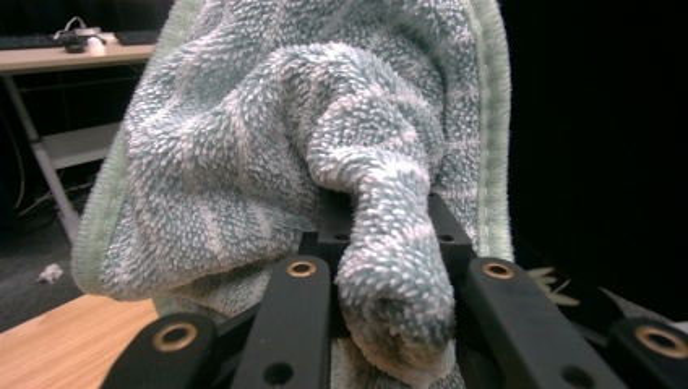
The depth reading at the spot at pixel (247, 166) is 9.1 centimetres.
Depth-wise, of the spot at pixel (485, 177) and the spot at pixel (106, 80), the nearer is the spot at pixel (485, 177).
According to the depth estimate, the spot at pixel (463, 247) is 8.0 centimetres from the camera.
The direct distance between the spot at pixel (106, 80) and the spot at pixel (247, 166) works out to 181.7 centimetres.
